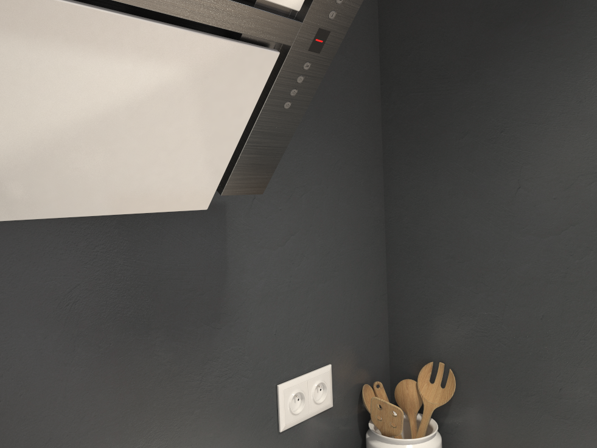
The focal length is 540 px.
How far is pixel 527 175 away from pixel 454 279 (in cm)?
25

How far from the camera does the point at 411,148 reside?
114 centimetres

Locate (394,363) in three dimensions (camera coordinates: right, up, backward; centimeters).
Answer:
(21, -31, -120)

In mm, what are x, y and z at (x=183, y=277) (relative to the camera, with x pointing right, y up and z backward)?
(-171, -79, -804)

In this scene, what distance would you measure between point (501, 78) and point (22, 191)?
831mm

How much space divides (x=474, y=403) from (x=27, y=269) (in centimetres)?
86

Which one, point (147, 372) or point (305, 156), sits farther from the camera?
point (305, 156)

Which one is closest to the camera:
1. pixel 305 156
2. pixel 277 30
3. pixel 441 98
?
pixel 277 30

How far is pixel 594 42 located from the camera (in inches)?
35.1

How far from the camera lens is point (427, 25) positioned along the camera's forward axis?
3.59 ft

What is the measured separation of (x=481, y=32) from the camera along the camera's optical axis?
102cm

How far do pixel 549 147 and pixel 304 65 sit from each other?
20.4 inches

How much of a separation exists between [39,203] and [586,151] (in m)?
0.84

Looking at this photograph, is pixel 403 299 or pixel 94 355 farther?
pixel 403 299

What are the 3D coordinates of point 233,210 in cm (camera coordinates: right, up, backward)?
(-10, 2, -88)

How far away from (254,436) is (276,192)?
42 centimetres

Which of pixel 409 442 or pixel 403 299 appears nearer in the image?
pixel 409 442

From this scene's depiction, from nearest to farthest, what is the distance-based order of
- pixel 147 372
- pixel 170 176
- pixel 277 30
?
pixel 277 30 → pixel 170 176 → pixel 147 372

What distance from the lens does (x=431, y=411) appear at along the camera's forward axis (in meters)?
1.10

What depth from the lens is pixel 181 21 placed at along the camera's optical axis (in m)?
0.57

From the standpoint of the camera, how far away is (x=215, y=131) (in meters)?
0.66

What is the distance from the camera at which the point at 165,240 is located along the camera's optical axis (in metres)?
0.78

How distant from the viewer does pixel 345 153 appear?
1.09 m
